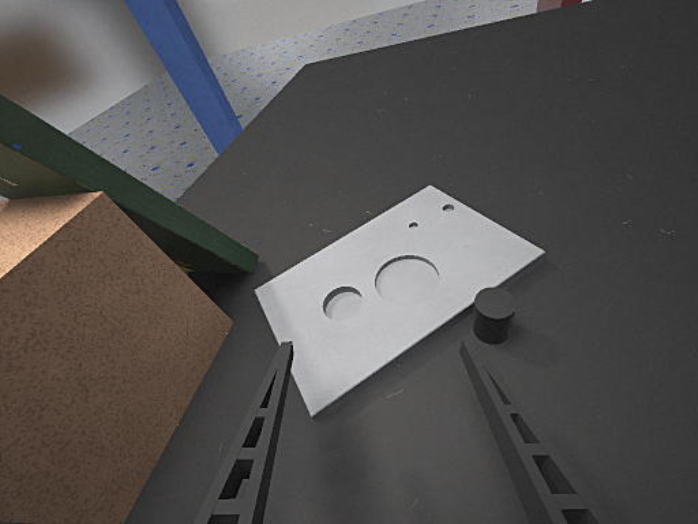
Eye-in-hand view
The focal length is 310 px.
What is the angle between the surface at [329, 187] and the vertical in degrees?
90
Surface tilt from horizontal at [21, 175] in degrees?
69
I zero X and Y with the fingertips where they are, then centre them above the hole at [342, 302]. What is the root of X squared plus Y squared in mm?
54
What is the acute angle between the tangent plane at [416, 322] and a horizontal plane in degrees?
0
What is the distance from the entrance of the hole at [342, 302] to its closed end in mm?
6
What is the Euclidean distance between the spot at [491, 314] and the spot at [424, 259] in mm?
58
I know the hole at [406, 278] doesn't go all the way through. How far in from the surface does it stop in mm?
4
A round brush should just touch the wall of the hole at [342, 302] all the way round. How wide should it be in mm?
23
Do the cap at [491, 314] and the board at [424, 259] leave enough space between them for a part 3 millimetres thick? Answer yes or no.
Yes
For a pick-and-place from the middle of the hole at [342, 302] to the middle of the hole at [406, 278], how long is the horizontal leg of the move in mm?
39
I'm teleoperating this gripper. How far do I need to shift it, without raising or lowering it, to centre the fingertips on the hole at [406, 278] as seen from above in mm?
60
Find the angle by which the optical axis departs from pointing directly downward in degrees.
45
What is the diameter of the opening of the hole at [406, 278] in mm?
36
